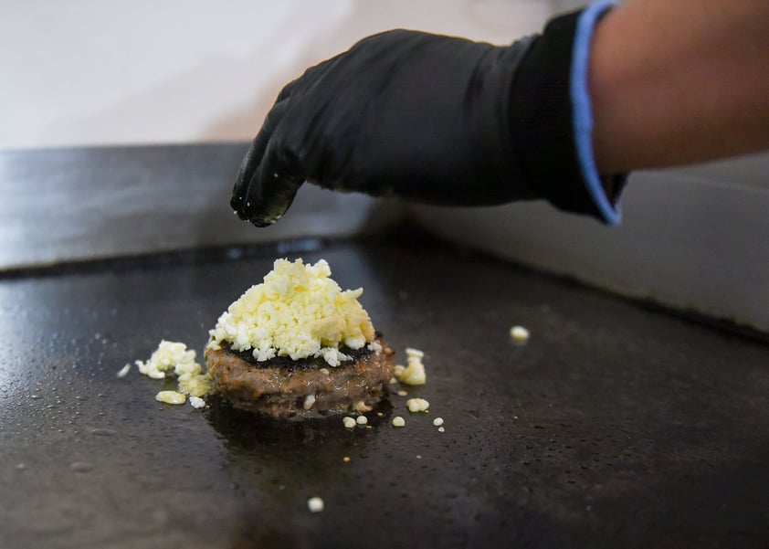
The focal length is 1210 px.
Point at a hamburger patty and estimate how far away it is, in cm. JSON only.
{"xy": [300, 381], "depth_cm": 63.5}
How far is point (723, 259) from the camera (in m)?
0.844
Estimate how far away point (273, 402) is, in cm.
63.6
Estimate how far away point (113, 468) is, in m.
0.577
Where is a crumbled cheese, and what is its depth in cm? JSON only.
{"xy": [296, 316], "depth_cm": 64.7}
